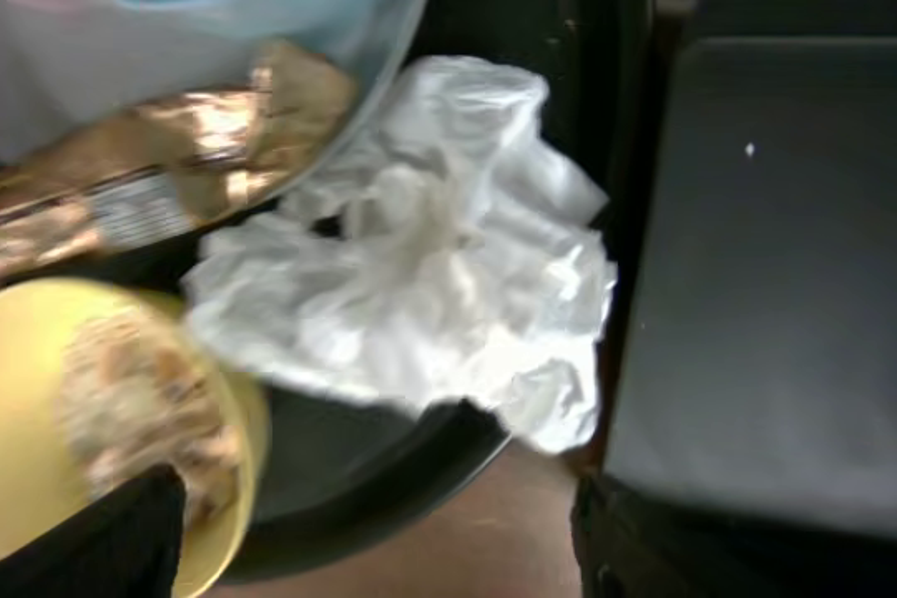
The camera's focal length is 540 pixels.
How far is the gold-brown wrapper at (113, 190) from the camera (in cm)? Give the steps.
Real size ≈ 4.3 cm
Edge pixels: (84, 128), (139, 245)
Apparent size = √((139 - 84)² + (245 - 128)²) = 129 px
Distance from the camera = focal length × real size / apparent size = 540 × 4.3 / 129 = 18.0 cm
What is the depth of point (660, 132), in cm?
16.8
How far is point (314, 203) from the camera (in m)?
0.174
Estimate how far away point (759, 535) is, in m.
0.186
